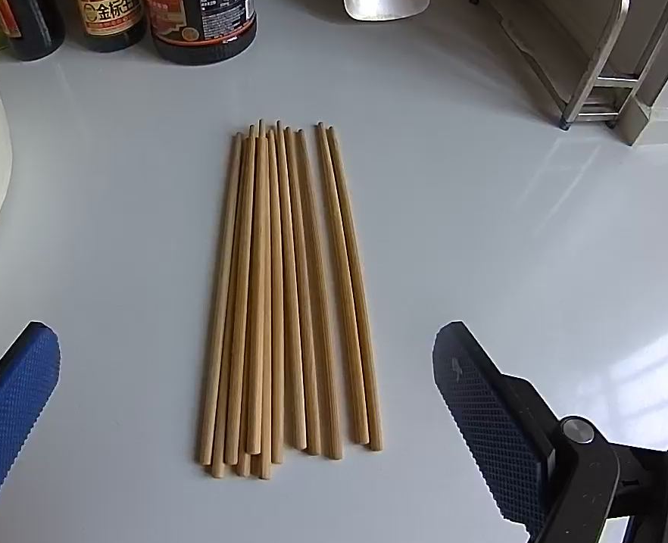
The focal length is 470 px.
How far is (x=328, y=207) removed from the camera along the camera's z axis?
12.68 inches

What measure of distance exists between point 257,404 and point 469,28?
1.441 ft

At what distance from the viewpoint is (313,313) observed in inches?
11.27

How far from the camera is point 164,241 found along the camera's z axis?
11.68 inches

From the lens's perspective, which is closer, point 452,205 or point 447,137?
point 452,205

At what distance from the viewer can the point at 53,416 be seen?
0.765 feet

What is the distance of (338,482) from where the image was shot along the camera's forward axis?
24.3 cm

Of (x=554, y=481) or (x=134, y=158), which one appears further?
(x=134, y=158)

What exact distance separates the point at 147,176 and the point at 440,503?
0.297 metres

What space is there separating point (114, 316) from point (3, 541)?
0.167 m

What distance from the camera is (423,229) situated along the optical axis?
0.324 meters

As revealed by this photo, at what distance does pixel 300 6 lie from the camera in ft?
1.442

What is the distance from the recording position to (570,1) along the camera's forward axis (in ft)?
1.347

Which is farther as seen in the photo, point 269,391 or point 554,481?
point 269,391

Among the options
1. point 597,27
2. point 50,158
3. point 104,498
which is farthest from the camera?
point 597,27

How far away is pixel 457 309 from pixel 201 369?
0.539 feet

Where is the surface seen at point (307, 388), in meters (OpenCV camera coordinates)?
(-0.014, 0.067, 0.262)

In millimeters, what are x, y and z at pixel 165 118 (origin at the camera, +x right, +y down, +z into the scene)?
(-136, -124, 347)

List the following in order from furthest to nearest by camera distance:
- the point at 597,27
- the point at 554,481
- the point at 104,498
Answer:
1. the point at 597,27
2. the point at 104,498
3. the point at 554,481

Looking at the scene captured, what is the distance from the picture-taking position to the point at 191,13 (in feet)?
1.073

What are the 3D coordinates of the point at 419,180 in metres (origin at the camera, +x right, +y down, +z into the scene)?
(0.065, -0.066, 0.343)

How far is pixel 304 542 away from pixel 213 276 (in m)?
0.172
